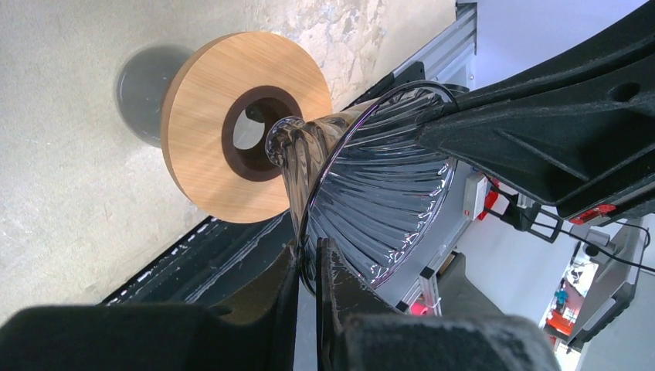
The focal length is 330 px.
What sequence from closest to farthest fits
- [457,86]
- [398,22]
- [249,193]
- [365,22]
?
[249,193] → [365,22] → [398,22] → [457,86]

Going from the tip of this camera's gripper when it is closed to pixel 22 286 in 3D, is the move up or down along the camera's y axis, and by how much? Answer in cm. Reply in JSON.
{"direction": "down", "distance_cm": 5.2}

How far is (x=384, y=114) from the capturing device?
161mm

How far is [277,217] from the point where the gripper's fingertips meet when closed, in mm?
286

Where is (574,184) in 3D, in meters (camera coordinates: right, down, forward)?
(0.117, -0.002, 0.159)

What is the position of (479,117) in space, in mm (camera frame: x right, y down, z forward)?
(67, -32, 150)

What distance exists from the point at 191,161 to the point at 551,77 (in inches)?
7.03

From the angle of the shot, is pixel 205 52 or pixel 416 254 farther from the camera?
pixel 416 254

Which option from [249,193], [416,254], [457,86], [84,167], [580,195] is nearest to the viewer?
[580,195]

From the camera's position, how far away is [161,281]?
0.340m

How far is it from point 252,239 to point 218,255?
4.5cm

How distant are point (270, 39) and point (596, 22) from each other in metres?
0.583

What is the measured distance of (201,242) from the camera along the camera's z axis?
0.362 m

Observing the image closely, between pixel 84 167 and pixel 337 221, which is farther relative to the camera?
pixel 84 167

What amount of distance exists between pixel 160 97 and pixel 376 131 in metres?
0.219

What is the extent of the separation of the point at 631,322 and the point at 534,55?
8.159 feet

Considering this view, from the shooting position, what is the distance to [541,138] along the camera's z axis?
152 millimetres

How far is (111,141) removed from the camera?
27.4cm

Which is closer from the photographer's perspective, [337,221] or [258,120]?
[337,221]

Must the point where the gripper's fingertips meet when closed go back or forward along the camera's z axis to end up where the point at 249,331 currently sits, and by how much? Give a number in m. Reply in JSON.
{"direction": "back", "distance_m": 0.095}

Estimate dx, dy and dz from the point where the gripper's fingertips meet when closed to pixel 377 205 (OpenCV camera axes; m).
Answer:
(0.032, -0.016, 0.035)

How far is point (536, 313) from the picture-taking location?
2287 mm

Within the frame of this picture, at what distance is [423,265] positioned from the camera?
0.815 meters

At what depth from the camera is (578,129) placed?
0.476 ft

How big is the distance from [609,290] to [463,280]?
2.011 metres

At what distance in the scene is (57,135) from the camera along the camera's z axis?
0.248m

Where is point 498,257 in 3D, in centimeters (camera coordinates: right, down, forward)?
(131.7, 54.7, 261.7)
